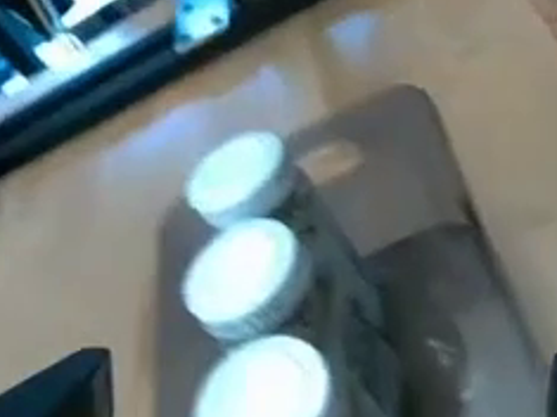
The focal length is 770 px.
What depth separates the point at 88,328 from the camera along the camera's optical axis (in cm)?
48.0

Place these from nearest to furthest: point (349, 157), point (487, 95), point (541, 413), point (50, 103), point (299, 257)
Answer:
point (299, 257) → point (541, 413) → point (349, 157) → point (487, 95) → point (50, 103)

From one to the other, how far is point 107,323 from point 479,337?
0.788ft

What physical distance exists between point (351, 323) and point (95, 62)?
0.52 m

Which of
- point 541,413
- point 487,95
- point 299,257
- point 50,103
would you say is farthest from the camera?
point 50,103

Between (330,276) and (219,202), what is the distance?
0.05 metres

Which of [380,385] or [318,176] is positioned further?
[318,176]

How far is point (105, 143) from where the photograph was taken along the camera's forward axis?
640mm

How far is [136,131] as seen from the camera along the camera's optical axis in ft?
2.05

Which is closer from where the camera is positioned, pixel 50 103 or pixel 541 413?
pixel 541 413

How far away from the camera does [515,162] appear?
39.5cm

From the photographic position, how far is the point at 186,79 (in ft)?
2.11

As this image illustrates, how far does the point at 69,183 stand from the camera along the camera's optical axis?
623 mm

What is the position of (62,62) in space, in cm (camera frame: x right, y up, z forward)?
(-22.4, 15.0, 79.0)

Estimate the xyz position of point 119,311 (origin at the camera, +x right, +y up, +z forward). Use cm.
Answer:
(-10.1, -6.5, 47.6)

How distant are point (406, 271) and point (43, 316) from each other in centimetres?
26.4

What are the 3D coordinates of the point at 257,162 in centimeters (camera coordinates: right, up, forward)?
(-0.9, 1.8, 30.5)

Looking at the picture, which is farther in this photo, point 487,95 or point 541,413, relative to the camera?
point 487,95

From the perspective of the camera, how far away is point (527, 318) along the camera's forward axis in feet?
1.08

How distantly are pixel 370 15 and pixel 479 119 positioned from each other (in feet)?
0.55

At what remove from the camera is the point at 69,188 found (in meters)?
0.62

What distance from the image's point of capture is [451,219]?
1.245 feet

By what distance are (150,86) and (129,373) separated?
299 mm
